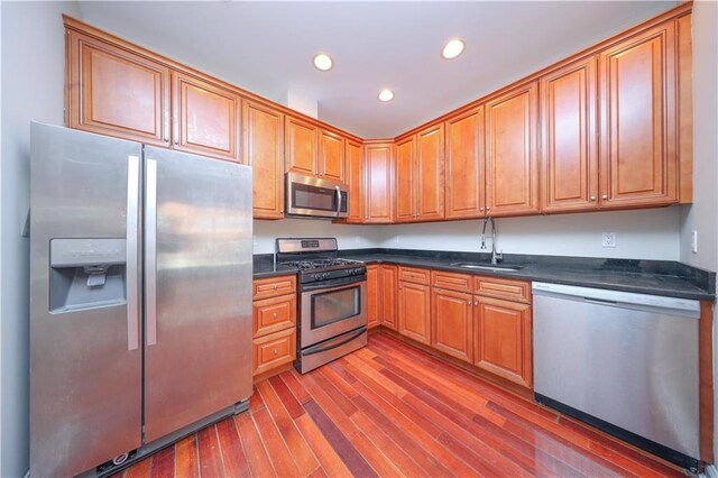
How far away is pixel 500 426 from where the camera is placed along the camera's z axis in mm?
1467

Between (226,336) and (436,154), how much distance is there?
2.54m

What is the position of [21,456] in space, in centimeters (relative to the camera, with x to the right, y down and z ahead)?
(-153, 99, 106)

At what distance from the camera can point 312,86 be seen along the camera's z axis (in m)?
2.35

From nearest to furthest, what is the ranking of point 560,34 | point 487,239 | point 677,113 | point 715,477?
point 715,477 → point 677,113 → point 560,34 → point 487,239

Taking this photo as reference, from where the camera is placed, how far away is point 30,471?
102 cm

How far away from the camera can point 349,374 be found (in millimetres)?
2037

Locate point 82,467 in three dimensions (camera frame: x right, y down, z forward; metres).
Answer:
(-1.31, 1.08, 1.11)

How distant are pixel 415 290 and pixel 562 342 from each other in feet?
3.96

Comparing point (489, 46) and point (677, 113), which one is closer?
point (677, 113)

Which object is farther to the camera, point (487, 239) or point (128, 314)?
point (487, 239)

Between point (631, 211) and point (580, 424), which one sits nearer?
point (580, 424)

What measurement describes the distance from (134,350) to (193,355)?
28 centimetres

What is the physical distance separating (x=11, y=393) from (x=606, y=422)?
3.03m

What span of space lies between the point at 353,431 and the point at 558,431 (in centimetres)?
124

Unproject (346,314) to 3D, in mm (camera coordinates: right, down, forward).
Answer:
(-132, 774, 2391)

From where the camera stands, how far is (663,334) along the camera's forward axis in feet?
4.03

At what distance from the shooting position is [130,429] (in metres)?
1.21

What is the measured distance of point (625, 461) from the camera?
1233mm

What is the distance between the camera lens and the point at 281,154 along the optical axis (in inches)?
89.6

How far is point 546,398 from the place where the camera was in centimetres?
162

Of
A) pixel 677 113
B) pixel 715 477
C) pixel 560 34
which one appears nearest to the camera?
pixel 715 477

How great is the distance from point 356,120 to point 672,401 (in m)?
3.41
